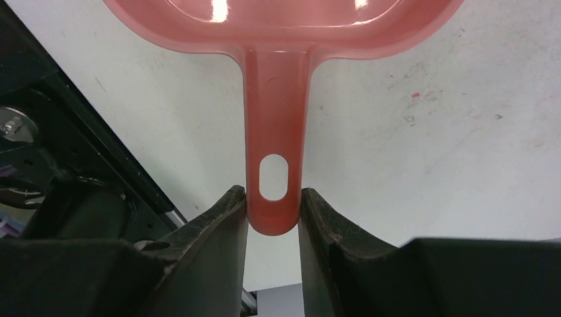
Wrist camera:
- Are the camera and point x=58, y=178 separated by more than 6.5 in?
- Yes
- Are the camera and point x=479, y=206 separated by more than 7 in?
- Yes
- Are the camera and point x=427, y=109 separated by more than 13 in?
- No
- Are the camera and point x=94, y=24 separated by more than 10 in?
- No
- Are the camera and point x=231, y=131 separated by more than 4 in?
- Yes
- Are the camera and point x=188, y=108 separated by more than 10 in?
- No
